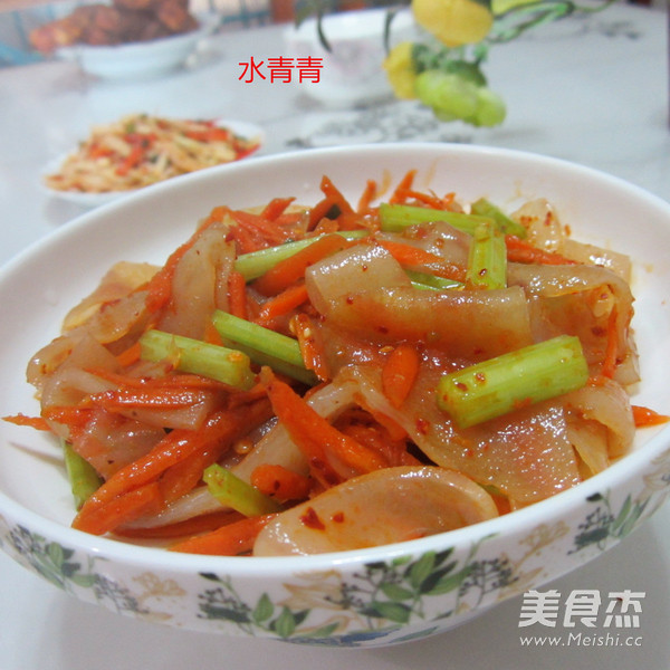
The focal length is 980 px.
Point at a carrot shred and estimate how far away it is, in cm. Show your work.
Pixel: (162, 460)
Edge pixels: (73, 523), (242, 413)
Size in pixels = √((242 − 73)² + (523 − 413)²) = 202 px
Physical size ≈ 5.2 cm
Distance from the camera = focal length × physical size / size in pixels = 980 × 5.2 / 202 = 25.2 cm
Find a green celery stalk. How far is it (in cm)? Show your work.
Pixel: (513, 381)
Edge pixels: (439, 405), (584, 357)
Size in pixels = √((584 − 439)² + (405 − 357)²) = 153 px
Physical size ≈ 3.8 cm
Distance from the camera = focal length × physical size / size in pixels = 980 × 3.8 / 153 = 24.3 cm
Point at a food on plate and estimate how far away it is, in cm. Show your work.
Pixel: (341, 376)
Edge pixels: (15, 421), (631, 332)
Size in pixels = √((631 − 15)² + (421 − 332)²) = 622 px
Physical size ≈ 16.3 cm
Distance from the camera = focal length × physical size / size in pixels = 980 × 16.3 / 622 = 25.7 cm
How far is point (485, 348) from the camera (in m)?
0.253
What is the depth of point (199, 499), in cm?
25.4
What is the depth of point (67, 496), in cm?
26.5
